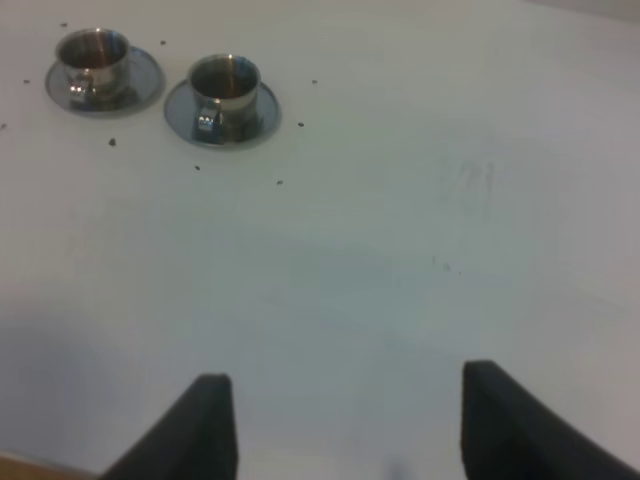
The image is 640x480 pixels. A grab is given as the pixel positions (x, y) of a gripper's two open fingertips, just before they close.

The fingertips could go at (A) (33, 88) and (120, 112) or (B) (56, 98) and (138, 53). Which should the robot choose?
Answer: B

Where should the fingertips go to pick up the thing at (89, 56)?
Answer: [[47, 68], [130, 95]]

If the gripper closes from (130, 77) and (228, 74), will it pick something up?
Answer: No

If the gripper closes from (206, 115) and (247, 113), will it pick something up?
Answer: No

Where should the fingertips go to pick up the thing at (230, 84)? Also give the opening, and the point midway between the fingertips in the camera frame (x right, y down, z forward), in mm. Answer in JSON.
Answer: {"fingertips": [[173, 100], [272, 93]], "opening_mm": 88, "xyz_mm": [-88, -129, 547]}

